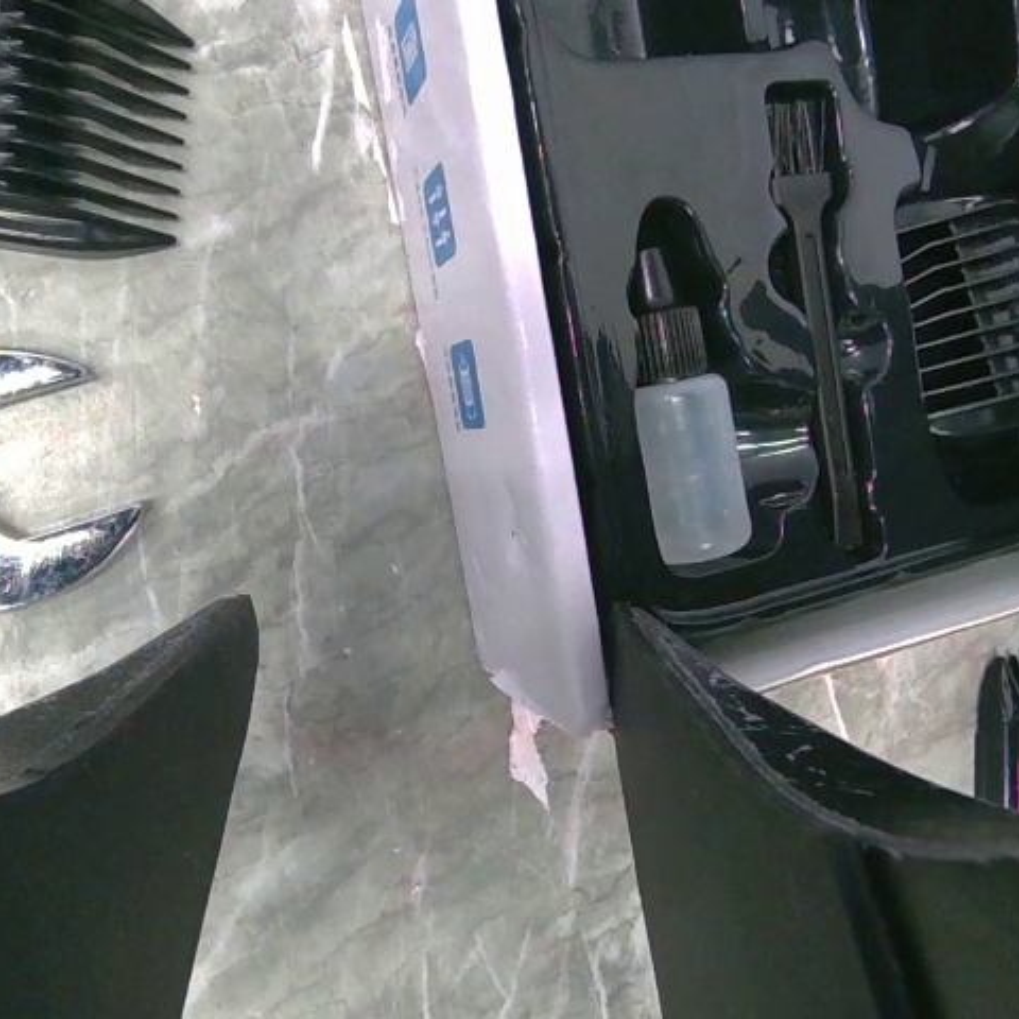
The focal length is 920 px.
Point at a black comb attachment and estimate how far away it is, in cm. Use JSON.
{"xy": [22, 139], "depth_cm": 15.9}
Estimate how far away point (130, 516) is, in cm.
17.5
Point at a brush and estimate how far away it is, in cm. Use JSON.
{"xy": [803, 117], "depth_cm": 15.8}
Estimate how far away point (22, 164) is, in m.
0.160
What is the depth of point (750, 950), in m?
0.075
